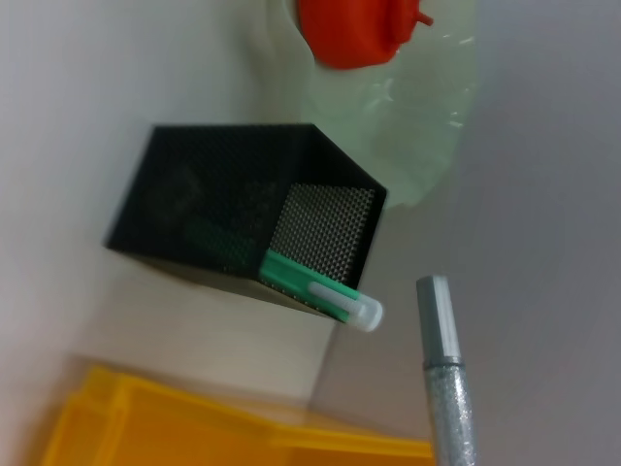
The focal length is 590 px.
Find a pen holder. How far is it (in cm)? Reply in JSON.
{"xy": [223, 194], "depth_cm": 26.1}
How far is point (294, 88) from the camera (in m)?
0.353
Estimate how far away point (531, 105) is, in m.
0.444
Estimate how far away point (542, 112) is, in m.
0.436
